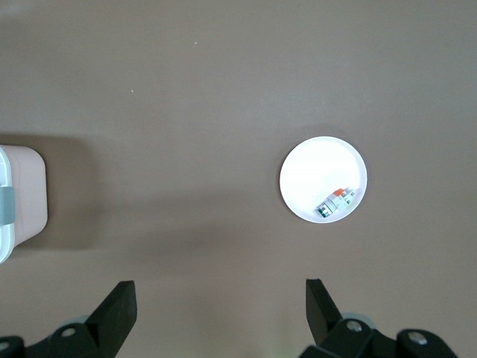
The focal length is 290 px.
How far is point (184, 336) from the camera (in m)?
0.674
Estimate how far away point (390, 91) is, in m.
0.599
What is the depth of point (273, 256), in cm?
64.6
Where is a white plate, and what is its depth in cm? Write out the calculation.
Position in the image: (323, 164)
Opposite edges: (279, 179), (367, 179)
Span in pixels = 367 - 279 = 88 px
Actual span ≈ 18.4 cm
Depth = focal length · actual span / span in pixels = 290 · 18.4 / 88 = 60.6 cm
